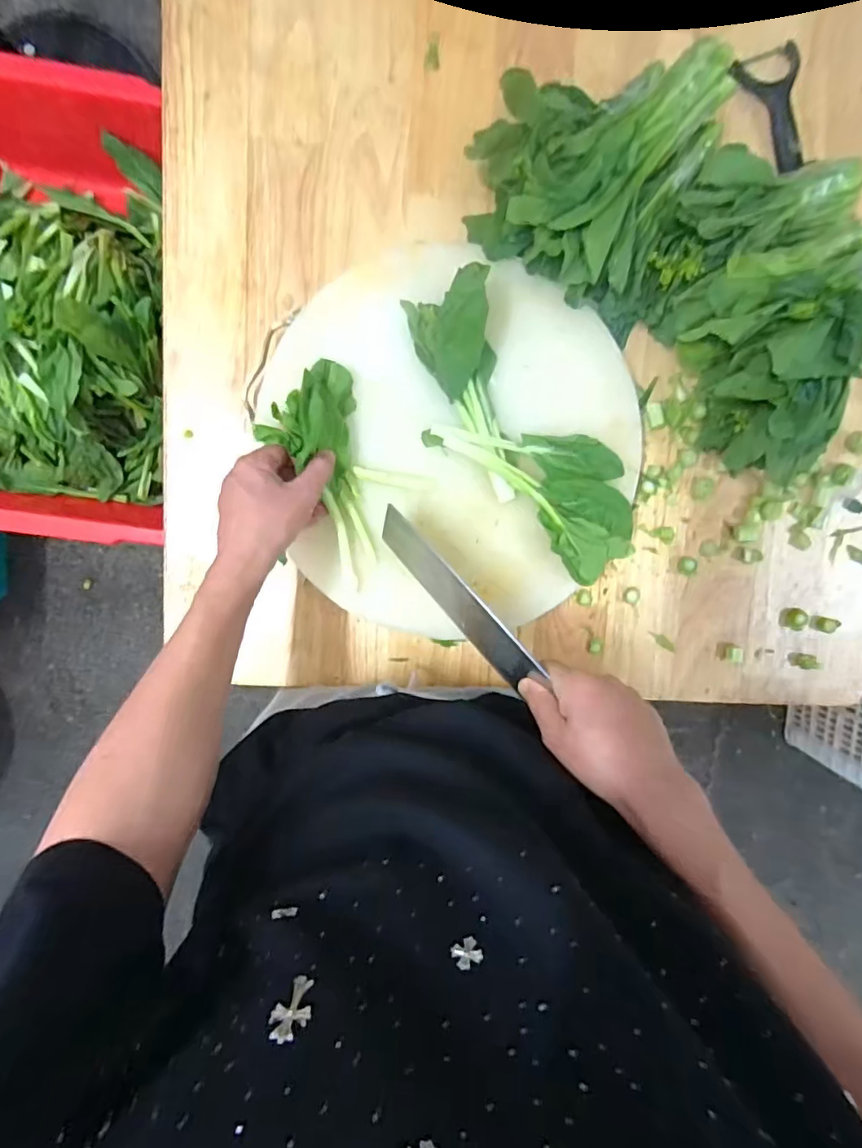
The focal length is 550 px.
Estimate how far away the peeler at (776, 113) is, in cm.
54.1
